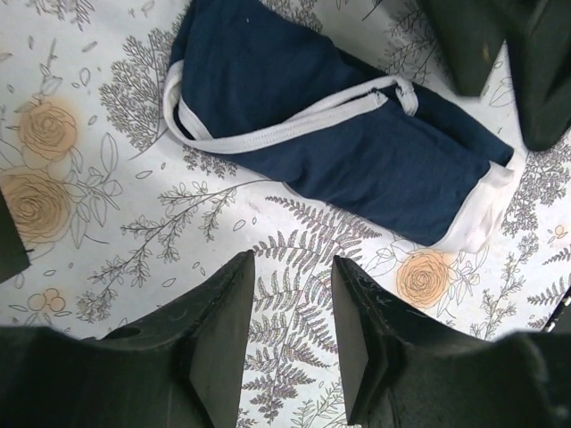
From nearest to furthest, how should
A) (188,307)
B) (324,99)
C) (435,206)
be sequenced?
1. (188,307)
2. (324,99)
3. (435,206)

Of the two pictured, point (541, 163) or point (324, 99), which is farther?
point (541, 163)

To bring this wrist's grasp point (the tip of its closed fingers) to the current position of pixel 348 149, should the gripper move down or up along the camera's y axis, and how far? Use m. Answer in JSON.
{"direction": "up", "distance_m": 0.057}

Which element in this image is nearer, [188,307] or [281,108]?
[188,307]

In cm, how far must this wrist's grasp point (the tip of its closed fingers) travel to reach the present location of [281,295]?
9.3

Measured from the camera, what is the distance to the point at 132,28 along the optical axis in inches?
7.99

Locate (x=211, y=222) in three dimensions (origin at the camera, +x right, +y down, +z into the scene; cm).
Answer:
(-4.3, 0.5, 22.3)

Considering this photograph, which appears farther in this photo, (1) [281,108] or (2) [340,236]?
(2) [340,236]

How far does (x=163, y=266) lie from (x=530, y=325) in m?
0.267

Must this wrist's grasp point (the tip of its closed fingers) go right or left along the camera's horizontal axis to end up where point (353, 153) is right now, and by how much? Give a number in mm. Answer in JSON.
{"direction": "right", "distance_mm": 36}

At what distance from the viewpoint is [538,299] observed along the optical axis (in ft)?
0.917

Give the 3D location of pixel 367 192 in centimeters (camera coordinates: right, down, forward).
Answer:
(4.7, -1.2, 21.8)

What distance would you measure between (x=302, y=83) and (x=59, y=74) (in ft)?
0.409

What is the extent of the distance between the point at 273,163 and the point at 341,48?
85 mm

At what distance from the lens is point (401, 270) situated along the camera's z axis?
25.3 cm

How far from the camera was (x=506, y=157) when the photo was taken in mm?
233

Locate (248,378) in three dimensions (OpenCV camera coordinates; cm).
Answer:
(-2.3, 10.3, 23.9)

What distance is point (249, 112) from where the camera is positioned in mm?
206

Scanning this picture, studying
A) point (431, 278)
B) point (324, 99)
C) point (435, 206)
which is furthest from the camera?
point (431, 278)

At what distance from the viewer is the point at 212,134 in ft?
0.670

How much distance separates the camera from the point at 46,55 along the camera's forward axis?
0.196 m

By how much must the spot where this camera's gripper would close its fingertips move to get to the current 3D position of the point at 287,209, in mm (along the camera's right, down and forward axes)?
(-1, -23, 83)

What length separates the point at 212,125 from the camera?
0.667 ft

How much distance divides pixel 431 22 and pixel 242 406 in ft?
0.837

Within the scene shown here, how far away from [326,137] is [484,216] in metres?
0.117

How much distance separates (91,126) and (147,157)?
0.032 metres

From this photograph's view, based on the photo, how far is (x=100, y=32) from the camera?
7.88 inches
